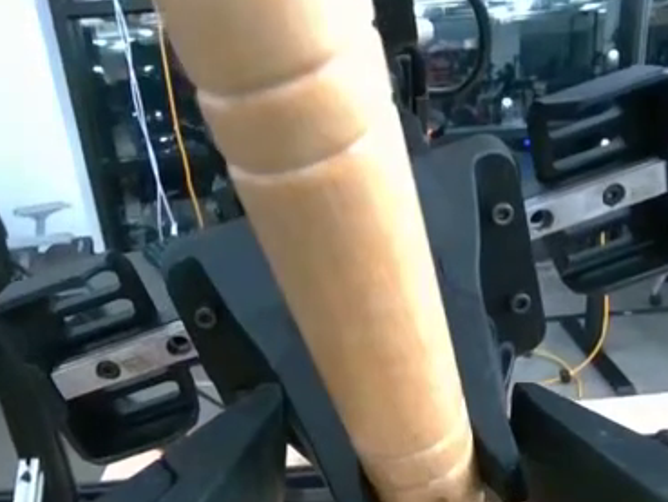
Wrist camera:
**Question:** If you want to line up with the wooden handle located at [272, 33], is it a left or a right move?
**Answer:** Left for the wooden handle located at [272, 33].

